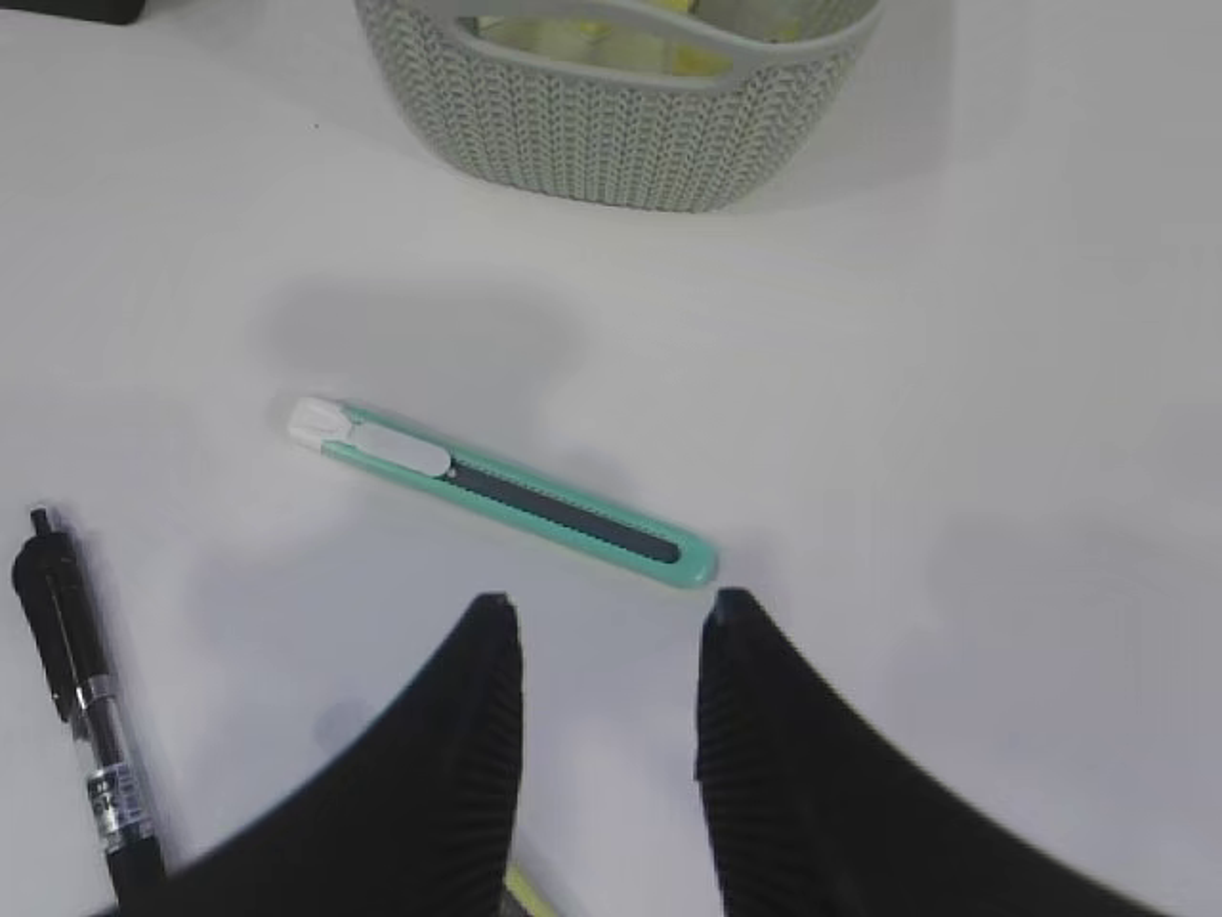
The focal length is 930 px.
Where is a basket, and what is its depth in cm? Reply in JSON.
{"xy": [611, 115], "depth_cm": 25.5}
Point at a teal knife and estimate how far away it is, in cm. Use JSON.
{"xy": [506, 493], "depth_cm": 26.9}
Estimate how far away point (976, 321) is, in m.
0.307
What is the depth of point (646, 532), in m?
0.269
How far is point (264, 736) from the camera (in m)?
0.249
